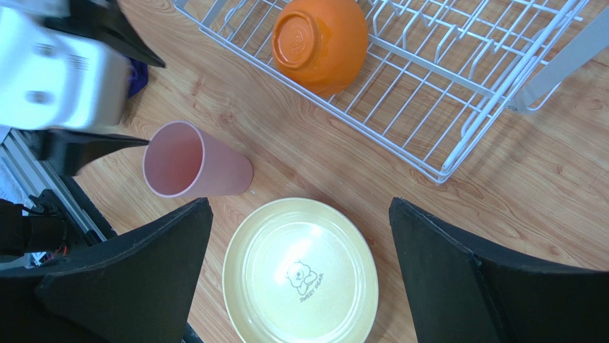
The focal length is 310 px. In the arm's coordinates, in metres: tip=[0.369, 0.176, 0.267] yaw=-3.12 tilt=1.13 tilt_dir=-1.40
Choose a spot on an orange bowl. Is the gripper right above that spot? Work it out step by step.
Orange bowl: at (321, 43)
Going straight down, the gripper lands at: (365, 226)
Offset right in the picture ≈ -0.017 m
Offset up in the picture ≈ 0.174 m
Picture right, in the arm's axes = (cos(yaw), sin(yaw)) = (cos(-3.12), sin(-3.12)) = (-1.000, -0.022)
Picture up, in the arm's axes = (-sin(yaw), cos(yaw)) = (0.022, -1.000)
Move = offset right · picture right + offset up · picture up = -0.017 · (-1.000, -0.022) + 0.174 · (0.022, -1.000) = (0.021, -0.174) m
Goal = tip + move = (0.369, 0.176) + (0.021, -0.174) = (0.390, 0.002) m
Length of the move = √(0.021² + (-0.174)²) = 0.175 m
Lined up (within 0.02 m)? 0.175 ≥ 0.02, so no
